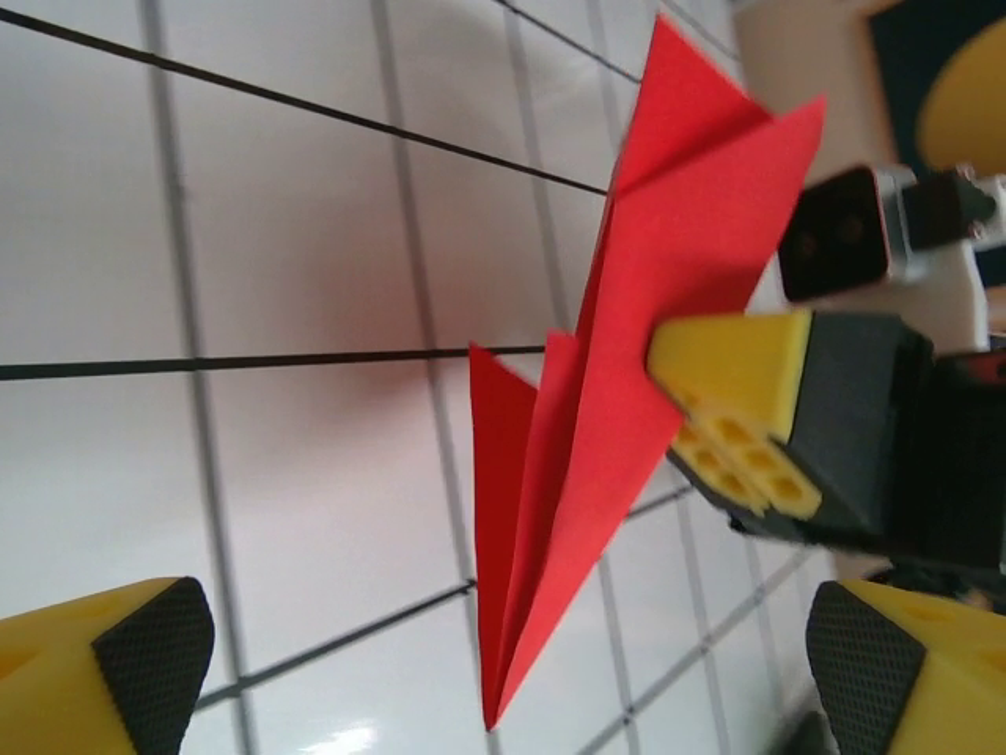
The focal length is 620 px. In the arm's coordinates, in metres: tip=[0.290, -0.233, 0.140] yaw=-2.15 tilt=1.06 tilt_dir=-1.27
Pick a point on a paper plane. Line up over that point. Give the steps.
Paper plane: pixel (629, 360)
Spot straight below the gripper: (167, 581)
Gap right in the image ~ 0.063 m
Gap up in the image ~ 0.057 m
Image right, in the arm's axes = (cos(yaw), sin(yaw)) = (cos(-2.15), sin(-2.15)) = (-0.547, -0.837)
Image up, in the arm's axes = (-sin(yaw), cos(yaw)) = (0.837, -0.547)
Move = gap right * image right + gap up * image up = 0.063 * (-0.547, -0.837) + 0.057 * (0.837, -0.547) = (0.013, -0.084) m
New position = tip + move = (0.290, -0.233) + (0.013, -0.084) = (0.303, -0.317) m
Length of the move = sqrt(0.013**2 + (-0.084)**2) = 0.085 m
Lined up before moving (within 0.02 m)? 0.085 >= 0.02, so no
